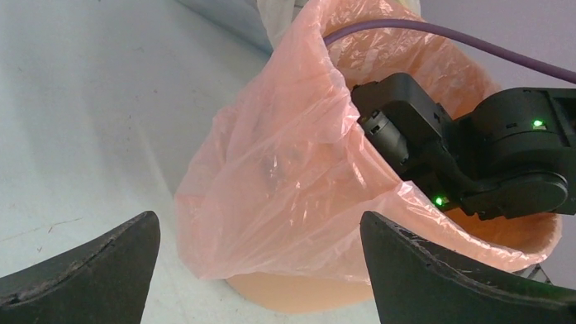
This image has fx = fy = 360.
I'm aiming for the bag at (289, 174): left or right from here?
Going by the photo, right.
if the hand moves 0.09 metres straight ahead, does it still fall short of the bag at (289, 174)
no
